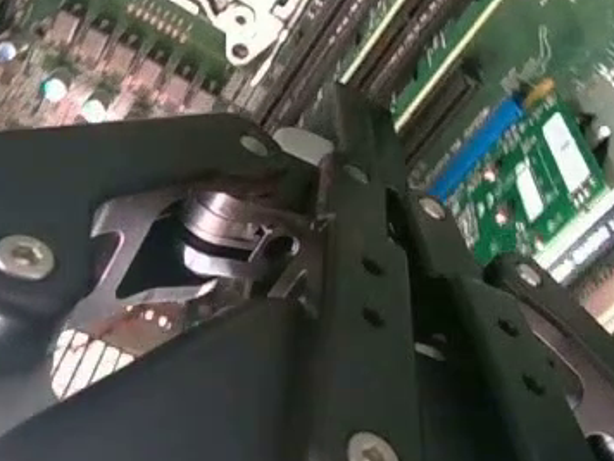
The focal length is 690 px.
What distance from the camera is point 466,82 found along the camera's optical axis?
21.4cm

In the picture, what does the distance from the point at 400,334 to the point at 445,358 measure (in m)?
0.017

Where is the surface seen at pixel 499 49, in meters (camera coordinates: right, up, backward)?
(0.062, 0.058, -0.216)

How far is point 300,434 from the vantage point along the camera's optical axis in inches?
2.76

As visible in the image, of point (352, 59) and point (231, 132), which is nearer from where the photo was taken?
point (231, 132)

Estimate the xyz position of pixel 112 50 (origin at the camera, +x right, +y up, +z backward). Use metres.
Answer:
(-0.065, 0.060, -0.225)

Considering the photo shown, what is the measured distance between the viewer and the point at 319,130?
156 millimetres

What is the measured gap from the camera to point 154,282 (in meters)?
0.107

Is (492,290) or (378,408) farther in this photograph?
(492,290)

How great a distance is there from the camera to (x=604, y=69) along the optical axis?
216mm

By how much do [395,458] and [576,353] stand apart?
56 millimetres

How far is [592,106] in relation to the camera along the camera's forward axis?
18.9cm

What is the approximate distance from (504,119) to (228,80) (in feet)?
0.306

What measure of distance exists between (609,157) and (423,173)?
0.082 metres

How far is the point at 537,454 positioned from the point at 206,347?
39 millimetres

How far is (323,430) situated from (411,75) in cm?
16.9

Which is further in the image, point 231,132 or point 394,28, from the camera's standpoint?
point 394,28

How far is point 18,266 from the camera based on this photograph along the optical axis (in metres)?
0.074

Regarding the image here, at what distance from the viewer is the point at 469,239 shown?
21.0cm

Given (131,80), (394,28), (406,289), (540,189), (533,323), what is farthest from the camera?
(131,80)

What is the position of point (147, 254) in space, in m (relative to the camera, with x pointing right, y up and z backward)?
(-0.025, -0.004, -0.109)

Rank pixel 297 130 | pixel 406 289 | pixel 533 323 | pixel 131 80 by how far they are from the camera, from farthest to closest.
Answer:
pixel 131 80 > pixel 297 130 > pixel 533 323 > pixel 406 289

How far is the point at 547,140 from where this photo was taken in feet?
0.642
